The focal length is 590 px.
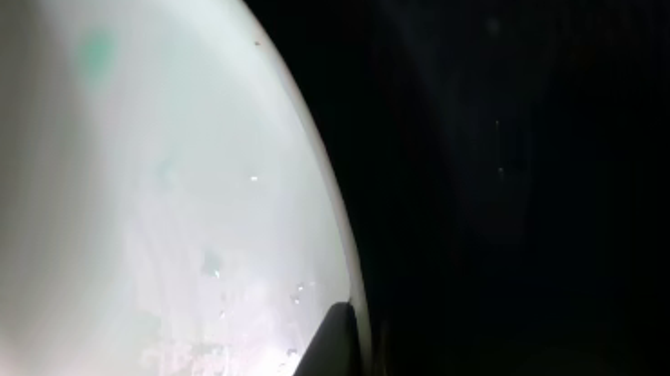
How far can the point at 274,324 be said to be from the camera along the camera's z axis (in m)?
0.114

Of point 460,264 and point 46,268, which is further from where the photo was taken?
point 46,268

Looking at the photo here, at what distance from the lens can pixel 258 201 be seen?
0.375 ft

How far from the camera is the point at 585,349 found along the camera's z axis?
9.4cm

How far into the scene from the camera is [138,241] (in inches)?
4.96

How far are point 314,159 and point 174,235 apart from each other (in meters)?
0.035

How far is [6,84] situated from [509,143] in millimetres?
115

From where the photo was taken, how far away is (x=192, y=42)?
118mm

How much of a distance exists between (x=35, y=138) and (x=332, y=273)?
78 millimetres

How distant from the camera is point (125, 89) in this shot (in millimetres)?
125

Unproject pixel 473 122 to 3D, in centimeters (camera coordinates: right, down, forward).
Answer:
(2.3, -1.1, 9.7)

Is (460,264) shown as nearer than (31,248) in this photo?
Yes

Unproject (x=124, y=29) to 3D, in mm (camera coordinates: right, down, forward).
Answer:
(-45, -34, 124)

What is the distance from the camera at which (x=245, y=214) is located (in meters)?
0.116

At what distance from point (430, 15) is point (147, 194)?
0.224 ft

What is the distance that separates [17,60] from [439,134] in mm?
100

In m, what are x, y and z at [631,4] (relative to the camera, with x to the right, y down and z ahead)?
(0.046, -0.028, 0.087)

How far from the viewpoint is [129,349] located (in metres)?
0.128

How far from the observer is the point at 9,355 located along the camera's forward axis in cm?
14.0

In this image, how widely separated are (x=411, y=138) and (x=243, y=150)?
34 millimetres

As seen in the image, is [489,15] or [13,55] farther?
[13,55]
